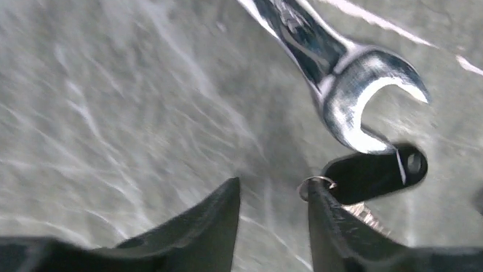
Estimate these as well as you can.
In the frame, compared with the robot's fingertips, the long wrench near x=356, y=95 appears higher.
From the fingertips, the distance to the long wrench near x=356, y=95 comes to 0.056 m.
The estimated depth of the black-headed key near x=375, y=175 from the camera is 0.151 m.
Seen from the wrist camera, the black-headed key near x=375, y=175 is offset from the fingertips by 0.049 m right.
